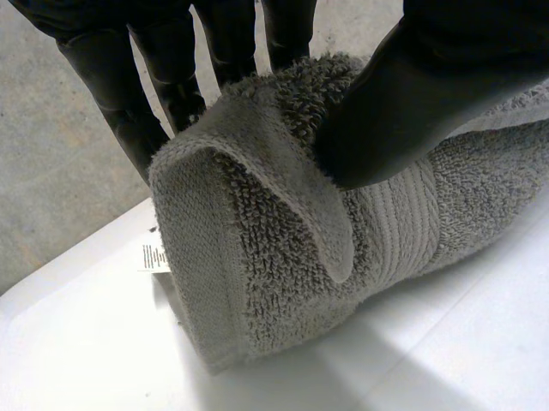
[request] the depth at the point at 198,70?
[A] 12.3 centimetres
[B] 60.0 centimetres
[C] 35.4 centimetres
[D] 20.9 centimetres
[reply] B
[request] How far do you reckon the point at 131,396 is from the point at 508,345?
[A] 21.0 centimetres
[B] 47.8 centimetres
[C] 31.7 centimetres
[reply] A
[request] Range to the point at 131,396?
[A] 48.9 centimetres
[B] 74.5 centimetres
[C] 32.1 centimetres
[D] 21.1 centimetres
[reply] D
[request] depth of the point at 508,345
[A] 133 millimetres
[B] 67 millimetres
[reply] A
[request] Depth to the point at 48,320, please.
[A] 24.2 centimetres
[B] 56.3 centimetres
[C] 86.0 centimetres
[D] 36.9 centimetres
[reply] D
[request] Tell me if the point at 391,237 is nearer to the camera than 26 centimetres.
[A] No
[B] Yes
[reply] B
